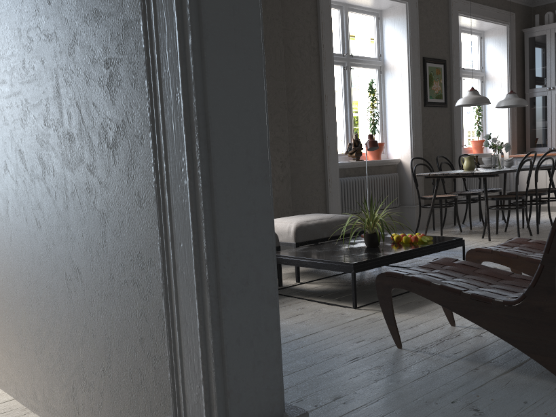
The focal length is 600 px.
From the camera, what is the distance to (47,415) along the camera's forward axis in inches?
90.4

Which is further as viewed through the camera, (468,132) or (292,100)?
(468,132)

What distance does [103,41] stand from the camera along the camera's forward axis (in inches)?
65.6

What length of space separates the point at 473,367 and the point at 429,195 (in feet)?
15.7

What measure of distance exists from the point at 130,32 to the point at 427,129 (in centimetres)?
660

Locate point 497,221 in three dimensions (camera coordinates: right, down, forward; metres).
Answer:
(2.46, 0.14, 6.71)

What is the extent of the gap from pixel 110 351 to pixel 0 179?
39.7 inches

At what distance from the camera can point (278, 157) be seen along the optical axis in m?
5.74

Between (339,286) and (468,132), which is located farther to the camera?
(468,132)

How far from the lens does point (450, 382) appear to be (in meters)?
2.48

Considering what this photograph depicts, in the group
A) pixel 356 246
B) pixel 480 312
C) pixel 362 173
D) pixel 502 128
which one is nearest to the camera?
pixel 480 312

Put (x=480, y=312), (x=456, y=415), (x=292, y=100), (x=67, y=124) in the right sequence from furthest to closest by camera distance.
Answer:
(x=292, y=100) → (x=480, y=312) → (x=456, y=415) → (x=67, y=124)

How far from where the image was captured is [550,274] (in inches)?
93.1

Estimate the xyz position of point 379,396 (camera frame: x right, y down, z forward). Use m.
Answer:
(0.41, 0.75, 2.37)

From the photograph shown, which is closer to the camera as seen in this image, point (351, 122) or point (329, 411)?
point (329, 411)

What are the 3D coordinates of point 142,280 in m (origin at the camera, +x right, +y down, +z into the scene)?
(-0.37, 0.20, 1.64)

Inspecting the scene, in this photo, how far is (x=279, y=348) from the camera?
4.92ft

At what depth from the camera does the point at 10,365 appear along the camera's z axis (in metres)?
2.57

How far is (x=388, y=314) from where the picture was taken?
118 inches

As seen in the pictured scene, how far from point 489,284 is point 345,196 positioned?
405cm

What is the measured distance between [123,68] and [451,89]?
711 centimetres

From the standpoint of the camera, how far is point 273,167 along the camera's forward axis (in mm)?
5698

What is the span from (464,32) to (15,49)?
26.3 ft
